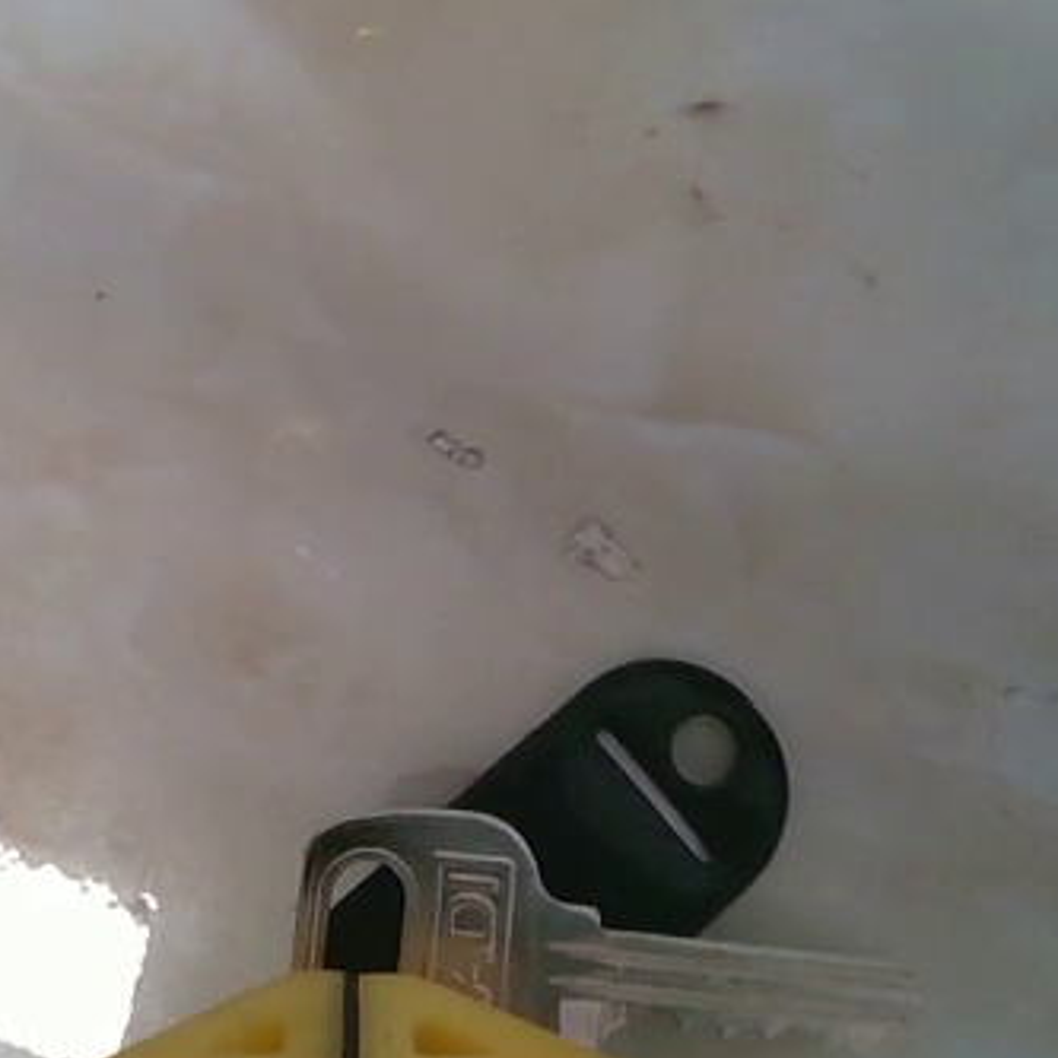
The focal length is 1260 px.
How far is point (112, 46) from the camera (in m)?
0.115
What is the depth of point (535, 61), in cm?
11.2
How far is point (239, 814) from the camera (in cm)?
11.2
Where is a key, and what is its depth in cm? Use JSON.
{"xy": [490, 935], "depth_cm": 10.0}
